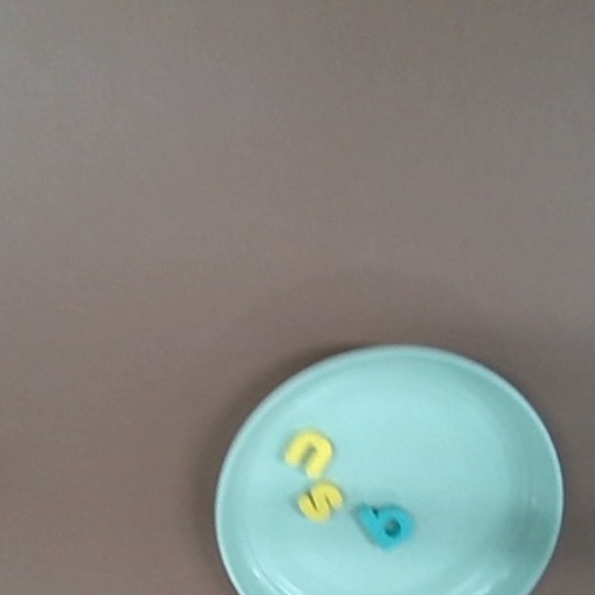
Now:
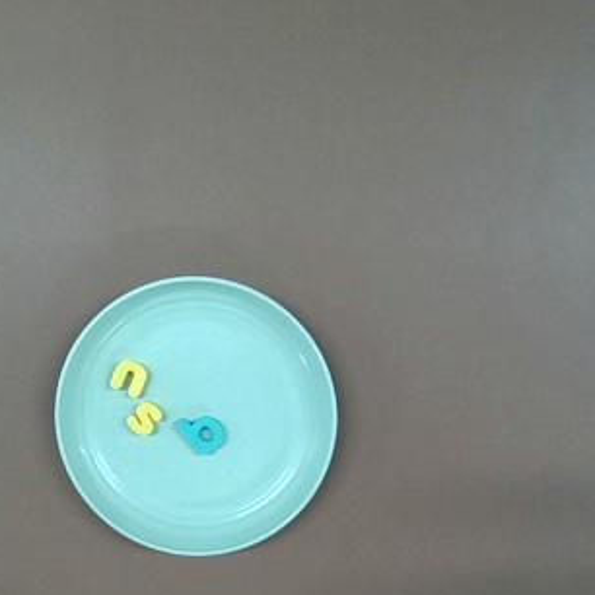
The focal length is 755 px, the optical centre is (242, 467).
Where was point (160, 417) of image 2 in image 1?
[339, 501]
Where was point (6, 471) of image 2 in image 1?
[139, 539]
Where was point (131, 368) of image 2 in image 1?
[313, 441]
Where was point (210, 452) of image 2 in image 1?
[393, 546]
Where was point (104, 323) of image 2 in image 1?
[292, 389]
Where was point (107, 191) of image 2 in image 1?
[315, 216]
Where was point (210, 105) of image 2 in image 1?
[469, 119]
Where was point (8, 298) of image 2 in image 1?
[168, 337]
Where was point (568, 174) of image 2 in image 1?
out of view
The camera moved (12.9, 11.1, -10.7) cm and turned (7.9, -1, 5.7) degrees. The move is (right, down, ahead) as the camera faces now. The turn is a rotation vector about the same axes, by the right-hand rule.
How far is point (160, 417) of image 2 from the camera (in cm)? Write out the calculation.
Match in image 1: (339, 501)
Lens distortion: small
Corrected for the turn = (339, 501) rotated by (-7.9, 1, -5.7) degrees = (362, 596)
Shift in x = 362 - 160 = 202 px
Pixels from centre = 362 - 242 = 120 px
Depth = (focal length * move right - pixels from centre * move ahead) / shift = (755 * 12.9 - 120 * (-10.7)) / 202 = (9739.5 - (-1284)) / 202 = 11023.5 / 202 = 54.6 cm
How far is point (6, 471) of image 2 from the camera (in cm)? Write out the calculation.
Match in image 1: (139, 539)
Lens distortion: small
Corrected for the turn = (139, 539) rotated by (-7.9, 1, -5.7) degrees = (163, 655)
Shift in y = 655 - 471 = 184 px
Pixels from centre = 655 - 467 = 188 px
Depth = (focal length * move down - pixels from centre * move ahead) / shift = (755 * 11.1 - 188 * (-10.7)) / 184 = (8380.5 - (-2011.6)) / 184 = 10392.1 / 184 = 56.5 cm
